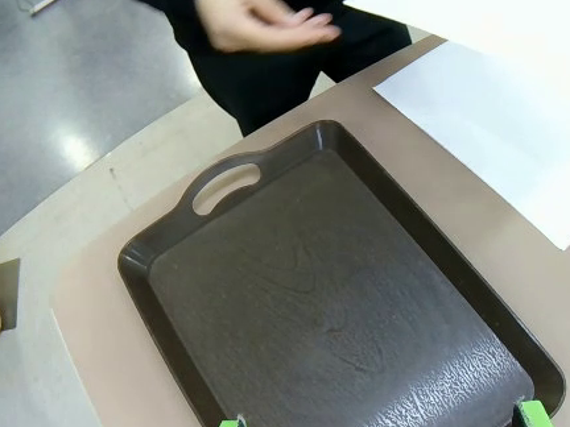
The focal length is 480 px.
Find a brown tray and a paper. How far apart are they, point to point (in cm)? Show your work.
Brown tray: at (309, 309), depth ~ 46.0 cm
Paper: at (553, 154), depth ~ 52.0 cm
Gap in the image plane ~ 33.1 cm
Depth gap = 52.0 - 46.0 = 6.0 cm
Distance = sqrt(gap in the image plane**2 + depth gap**2) = sqrt(33.1**2 + 6.0**2) = 33.6 cm
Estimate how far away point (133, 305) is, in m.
0.481
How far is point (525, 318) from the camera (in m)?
0.450
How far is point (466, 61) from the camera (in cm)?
58.1
